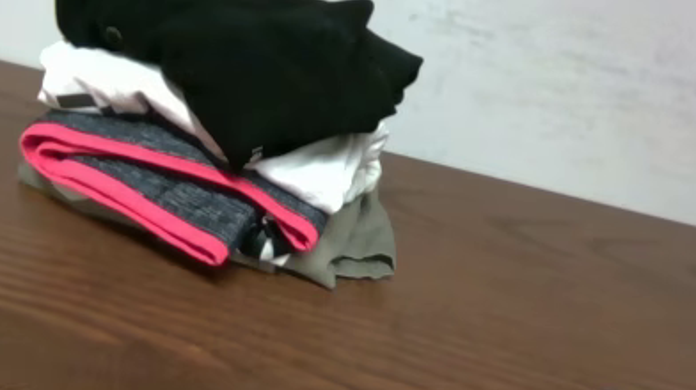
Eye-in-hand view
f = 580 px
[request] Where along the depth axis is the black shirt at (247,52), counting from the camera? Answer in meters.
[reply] 0.328
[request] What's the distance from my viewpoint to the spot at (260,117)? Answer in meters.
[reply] 0.325
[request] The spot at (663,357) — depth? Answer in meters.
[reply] 0.425
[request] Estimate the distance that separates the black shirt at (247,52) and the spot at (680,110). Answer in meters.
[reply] 0.469
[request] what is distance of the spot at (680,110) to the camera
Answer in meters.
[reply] 0.593
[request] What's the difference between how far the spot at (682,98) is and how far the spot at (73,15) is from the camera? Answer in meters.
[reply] 0.231
